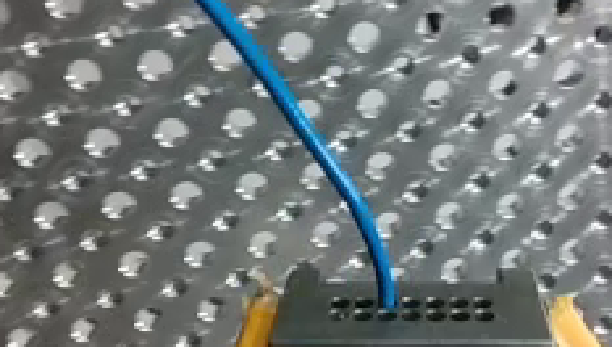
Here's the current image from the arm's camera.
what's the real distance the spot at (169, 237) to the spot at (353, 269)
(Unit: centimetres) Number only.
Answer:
5.9
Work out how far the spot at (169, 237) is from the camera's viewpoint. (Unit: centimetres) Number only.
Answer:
25.3
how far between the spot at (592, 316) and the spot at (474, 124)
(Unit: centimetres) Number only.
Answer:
8.2
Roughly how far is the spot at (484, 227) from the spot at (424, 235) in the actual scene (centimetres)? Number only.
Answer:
2.0
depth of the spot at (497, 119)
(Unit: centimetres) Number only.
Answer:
23.9
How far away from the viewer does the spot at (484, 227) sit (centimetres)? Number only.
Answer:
25.1
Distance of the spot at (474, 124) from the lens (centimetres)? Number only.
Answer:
24.2
